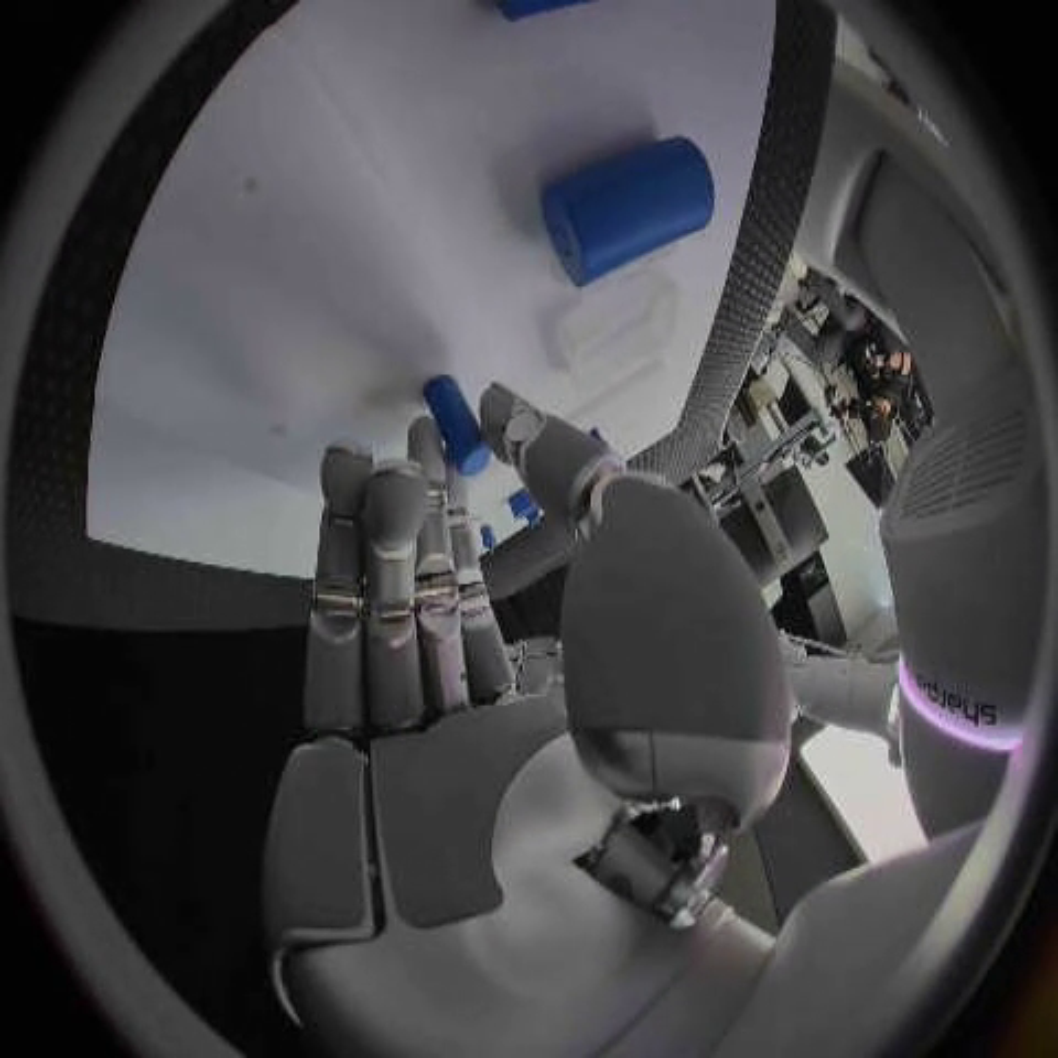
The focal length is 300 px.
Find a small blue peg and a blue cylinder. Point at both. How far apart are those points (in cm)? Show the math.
Small blue peg: pixel (450, 419), depth: about 11.8 cm
Blue cylinder: pixel (629, 208), depth: about 7.2 cm
Gap in the image plane: about 8.2 cm
Depth gap = 11.8 - 7.2 = 4.6 cm
Total distance = sqrt(gap in the image plane^2 + depth gap^2) = sqrt(8.2^2 + 4.6^2) = 9.4 cm
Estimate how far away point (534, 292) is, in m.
0.119
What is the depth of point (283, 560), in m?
0.180
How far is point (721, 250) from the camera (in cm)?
12.8
